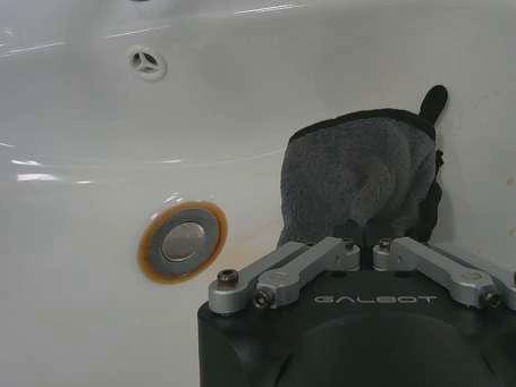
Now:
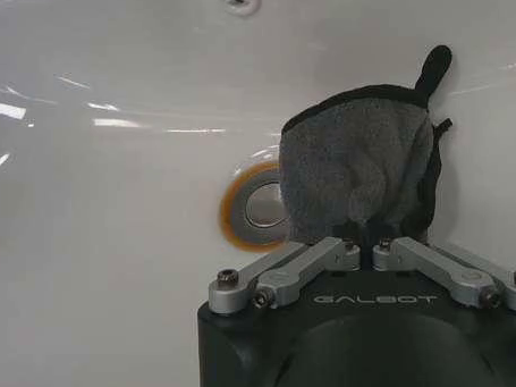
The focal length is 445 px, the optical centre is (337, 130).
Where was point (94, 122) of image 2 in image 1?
[18, 177]
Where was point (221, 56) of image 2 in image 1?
[136, 113]
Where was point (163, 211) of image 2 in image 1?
[86, 255]
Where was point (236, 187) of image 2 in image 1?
[153, 229]
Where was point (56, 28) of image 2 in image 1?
out of view
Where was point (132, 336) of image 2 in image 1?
[55, 372]
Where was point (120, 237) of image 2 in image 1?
[44, 282]
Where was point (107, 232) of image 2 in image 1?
[31, 278]
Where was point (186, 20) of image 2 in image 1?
[103, 85]
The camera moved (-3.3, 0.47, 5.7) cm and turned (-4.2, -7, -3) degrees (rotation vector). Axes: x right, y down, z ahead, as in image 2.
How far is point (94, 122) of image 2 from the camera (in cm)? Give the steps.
In image 1: (18, 177)
Lens distortion: small
With the camera's turn undone = (18, 177) rotated by (4.2, 7, 3) degrees = (94, 128)
Disparity in y = 128 - 122 = 6 px, too small to triangulate
Depth by eye ≈ 32.9 cm
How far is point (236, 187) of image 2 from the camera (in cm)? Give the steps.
In image 1: (153, 229)
Lens distortion: small
With the camera's turn undone = (153, 229) rotated by (4.2, 7, 3) degrees = (212, 184)
Disparity in x = 212 - 236 = -24 px
Pixels from centre = 212 - 337 = -125 px
Depth = (focal length · move right - pixels from centre · move ahead) / disparity = (445 · (-3.3) - (-125) · 5.7) / (-24) = (-1468.5 - (-712.5)) / (-24) = -756 / (-24) = 31.5 cm
